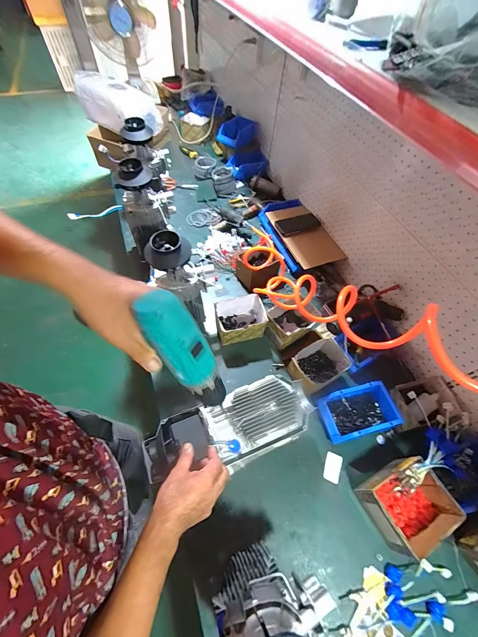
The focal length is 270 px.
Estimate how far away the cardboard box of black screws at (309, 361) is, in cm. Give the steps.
Edges: (291, 378), (339, 345)
Actual span: about 17.1 cm
Span in the image = sqrt((339 - 291)^2 + (378 - 345)^2) = 58 px
Distance from the camera = focal length * actual span / span in the image = 270 * 17.1 / 58 = 79.6 cm
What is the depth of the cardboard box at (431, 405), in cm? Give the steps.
Edges: (397, 429), (467, 415)
Actual span: about 19.4 cm
Span in the image = sqrt((467 - 397)^2 + (429 - 415)^2) = 71 px
Distance from the camera = focal length * actual span / span in the image = 270 * 19.4 / 71 = 73.8 cm
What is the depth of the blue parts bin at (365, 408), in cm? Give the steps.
Edges: (322, 423), (394, 402)
Actual span: about 20.1 cm
Span in the image = sqrt((394 - 322)^2 + (423 - 402)^2) = 75 px
Distance from the camera = focal length * actual span / span in the image = 270 * 20.1 / 75 = 72.4 cm
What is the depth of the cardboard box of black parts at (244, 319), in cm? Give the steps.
Edges: (216, 325), (266, 313)
Actual span: about 16.3 cm
Span in the image = sqrt((266 - 216)^2 + (325 - 313)^2) = 51 px
Distance from the camera = focal length * actual span / span in the image = 270 * 16.3 / 51 = 86.3 cm
